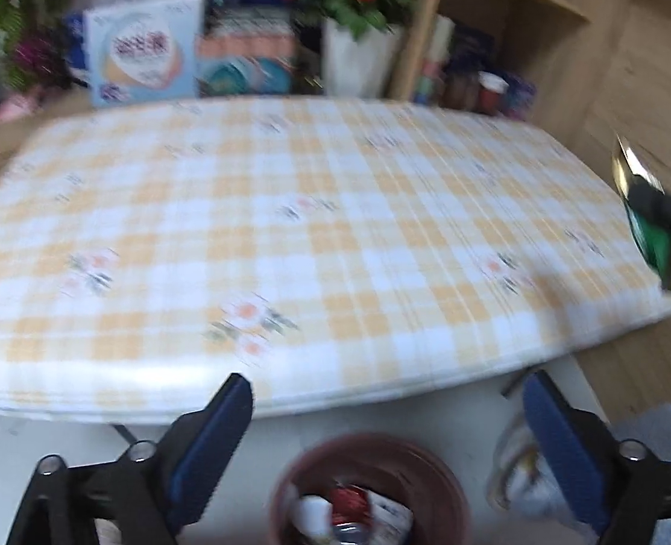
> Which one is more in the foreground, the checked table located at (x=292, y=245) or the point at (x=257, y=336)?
the point at (x=257, y=336)
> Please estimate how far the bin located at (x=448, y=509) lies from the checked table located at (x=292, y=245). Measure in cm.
42.1 cm
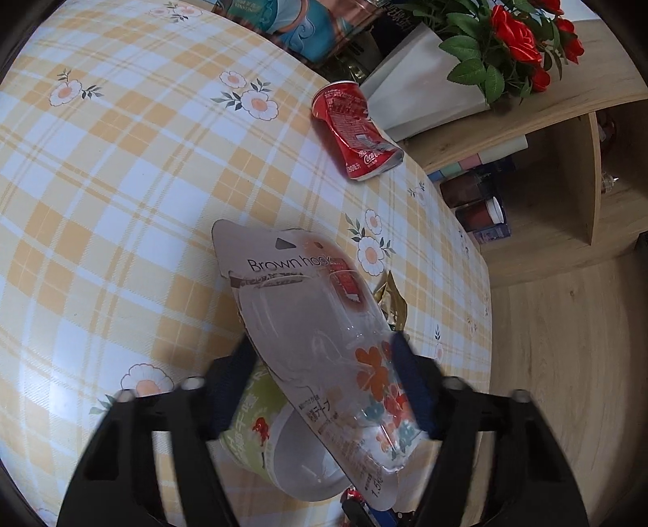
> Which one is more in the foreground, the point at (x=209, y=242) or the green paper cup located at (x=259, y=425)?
the green paper cup located at (x=259, y=425)
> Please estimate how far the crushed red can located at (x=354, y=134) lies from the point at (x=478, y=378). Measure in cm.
50.9 cm
